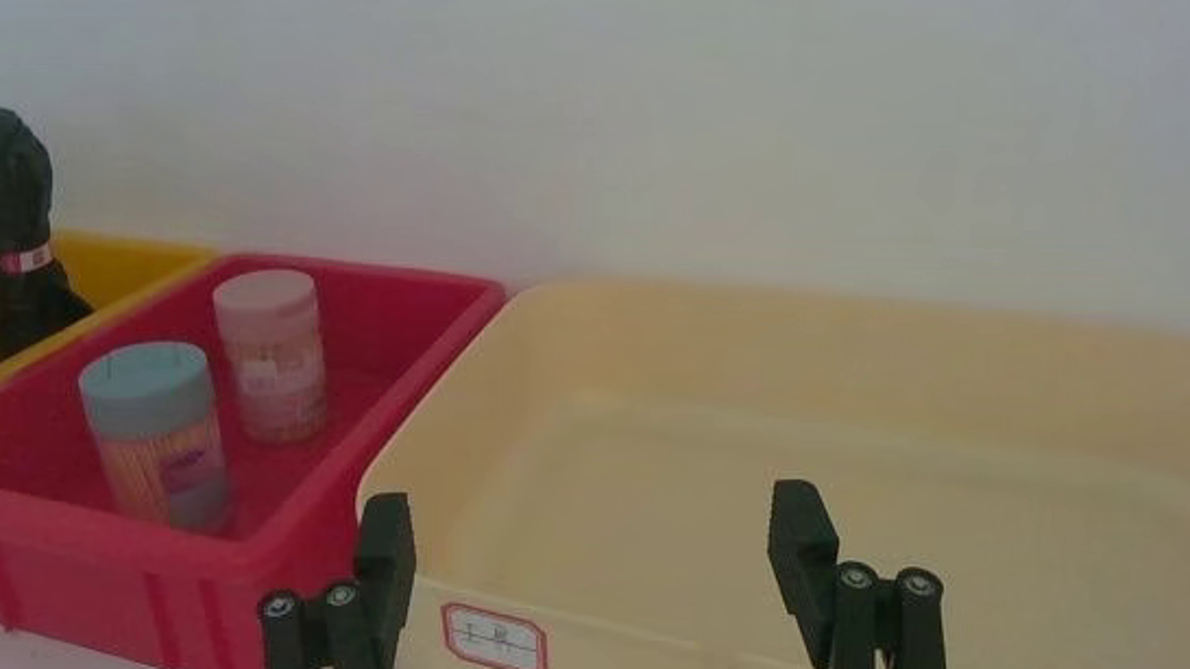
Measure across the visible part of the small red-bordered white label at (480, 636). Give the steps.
Real span ≈ 3.3 cm
Edges: (440, 627), (549, 653)
Span in pixels = √((549 - 440)² + (653 - 627)²) = 112 px
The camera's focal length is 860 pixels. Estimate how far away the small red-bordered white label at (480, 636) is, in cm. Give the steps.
Depth = focal length · real span / span in pixels = 860 · 3.3 / 112 = 25.3 cm
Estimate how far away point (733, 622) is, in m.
0.341
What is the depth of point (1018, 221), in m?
0.396
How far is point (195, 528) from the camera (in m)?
0.364
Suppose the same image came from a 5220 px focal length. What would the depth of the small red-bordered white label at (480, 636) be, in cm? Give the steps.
Depth = focal length · real span / span in pixels = 5220 · 3.3 / 112 = 153.8 cm
